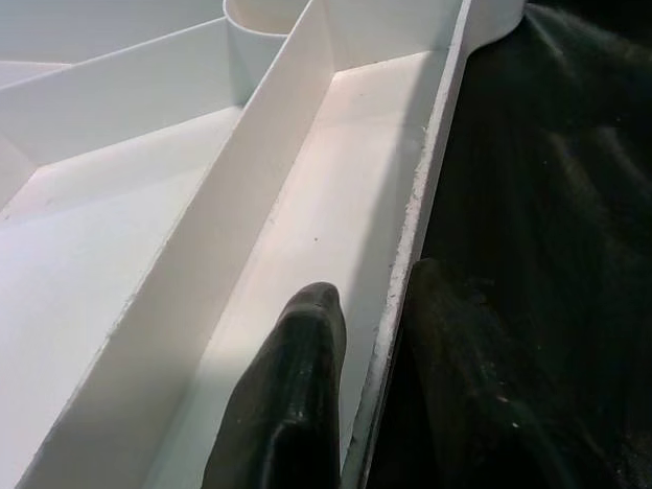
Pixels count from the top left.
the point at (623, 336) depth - 4.0 in.
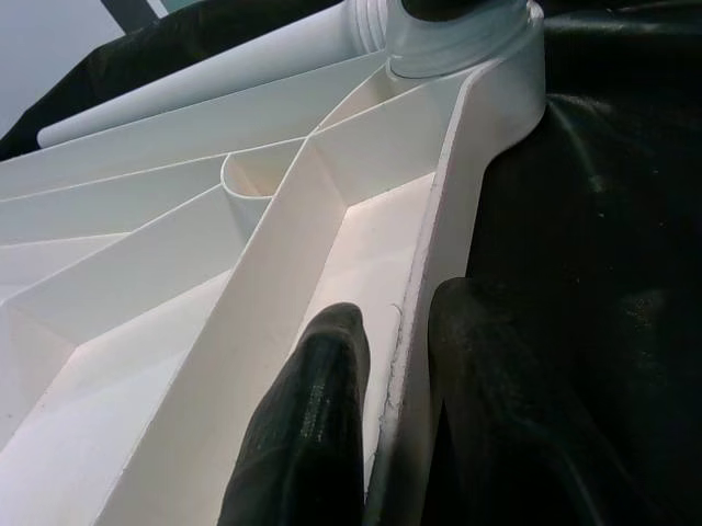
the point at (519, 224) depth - 6.2 in.
